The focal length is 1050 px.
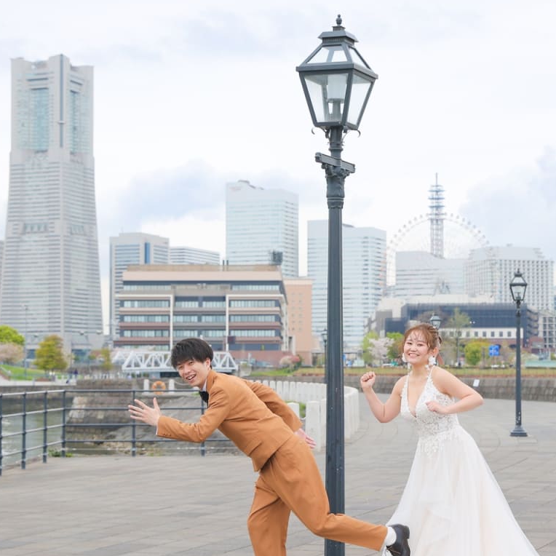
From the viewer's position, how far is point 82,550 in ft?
30.5

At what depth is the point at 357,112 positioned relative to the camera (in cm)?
739

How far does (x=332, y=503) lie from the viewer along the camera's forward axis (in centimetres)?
691

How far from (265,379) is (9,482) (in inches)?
2063

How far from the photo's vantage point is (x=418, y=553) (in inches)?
248

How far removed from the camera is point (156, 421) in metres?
6.03

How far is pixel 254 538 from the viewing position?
6.42 meters

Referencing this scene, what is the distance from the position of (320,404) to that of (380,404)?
569 inches

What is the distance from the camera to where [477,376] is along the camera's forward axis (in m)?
63.6

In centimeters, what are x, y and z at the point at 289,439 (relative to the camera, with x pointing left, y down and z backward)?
(-7, 98, -631)

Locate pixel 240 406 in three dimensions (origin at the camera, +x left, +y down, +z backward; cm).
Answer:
(22, 77, -626)

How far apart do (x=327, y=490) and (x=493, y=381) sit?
166ft

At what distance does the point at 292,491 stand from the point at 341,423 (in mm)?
926

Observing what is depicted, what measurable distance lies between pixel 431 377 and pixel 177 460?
1289 centimetres

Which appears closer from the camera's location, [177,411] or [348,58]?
[348,58]

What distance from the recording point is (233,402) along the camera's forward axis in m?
6.23

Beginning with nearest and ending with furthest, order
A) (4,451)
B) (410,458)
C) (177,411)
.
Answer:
(410,458), (4,451), (177,411)

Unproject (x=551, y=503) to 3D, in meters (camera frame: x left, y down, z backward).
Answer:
(-3.19, 2.63, -12.10)

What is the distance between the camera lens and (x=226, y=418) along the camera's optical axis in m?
6.23

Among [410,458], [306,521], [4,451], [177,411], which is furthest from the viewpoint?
[177,411]

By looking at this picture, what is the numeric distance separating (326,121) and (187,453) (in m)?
16.2

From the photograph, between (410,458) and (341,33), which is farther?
(410,458)

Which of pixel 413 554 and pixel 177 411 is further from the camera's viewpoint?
pixel 177 411
